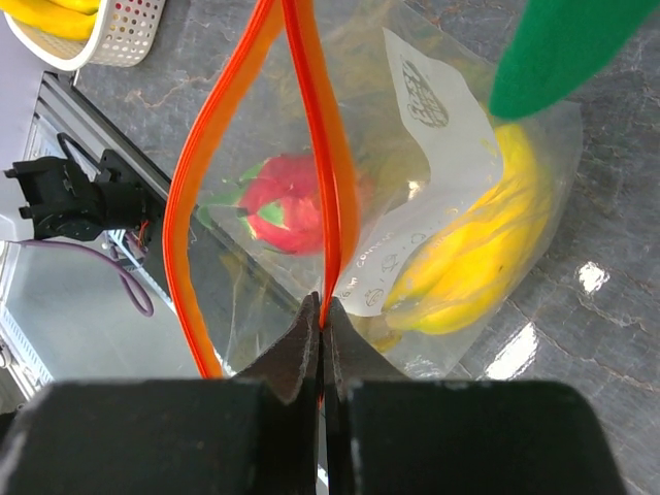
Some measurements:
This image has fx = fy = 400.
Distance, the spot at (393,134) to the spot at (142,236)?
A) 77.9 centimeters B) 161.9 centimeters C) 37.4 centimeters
C
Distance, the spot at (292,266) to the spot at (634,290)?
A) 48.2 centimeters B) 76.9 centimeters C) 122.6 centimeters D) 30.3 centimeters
D
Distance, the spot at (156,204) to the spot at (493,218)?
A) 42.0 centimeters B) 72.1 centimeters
A
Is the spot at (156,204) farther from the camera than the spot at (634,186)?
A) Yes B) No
A
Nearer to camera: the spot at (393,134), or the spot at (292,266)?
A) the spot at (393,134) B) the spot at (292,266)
A
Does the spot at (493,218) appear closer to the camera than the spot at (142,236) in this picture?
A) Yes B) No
A
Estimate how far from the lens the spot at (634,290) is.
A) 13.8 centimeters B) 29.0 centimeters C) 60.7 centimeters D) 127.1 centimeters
B
